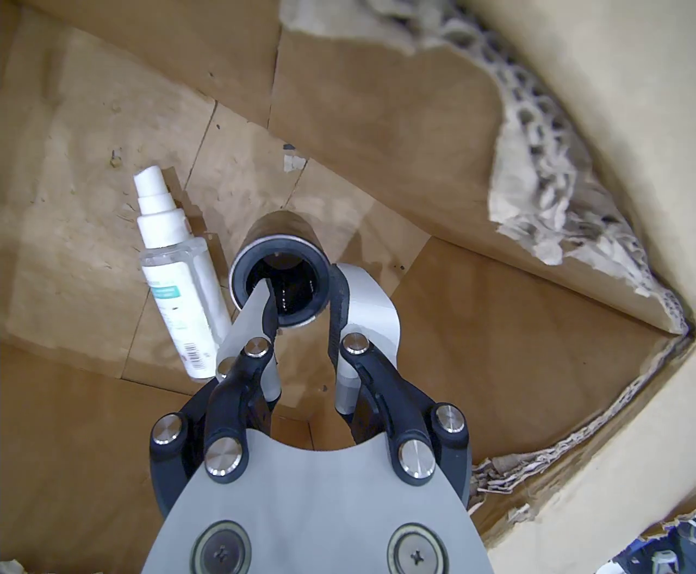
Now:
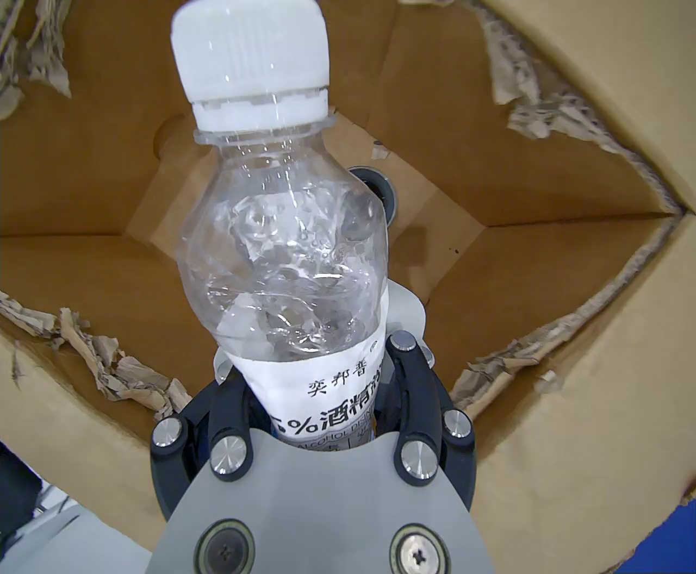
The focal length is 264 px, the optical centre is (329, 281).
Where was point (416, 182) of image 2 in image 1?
[349, 194]
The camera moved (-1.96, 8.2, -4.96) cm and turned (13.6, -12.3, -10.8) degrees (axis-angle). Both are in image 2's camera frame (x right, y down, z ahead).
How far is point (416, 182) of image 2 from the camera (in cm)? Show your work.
Match in image 1: (349, 194)
Lens distortion: small
Without the rotation = (349, 194) rotated by (-13.6, 12.3, 10.8) degrees = (416, 268)
Shift in y = 268 - 182 = 86 px
Pixels from centre = 268 - 281 = -13 px
Depth = (focal length * move down - pixels from centre * move ahead) / shift = (264 * 8.2 - (-13) * (-4.96)) / 86 = (2164.8 - 64.48) / 86 = 2100.32 / 86 = 24.4 cm
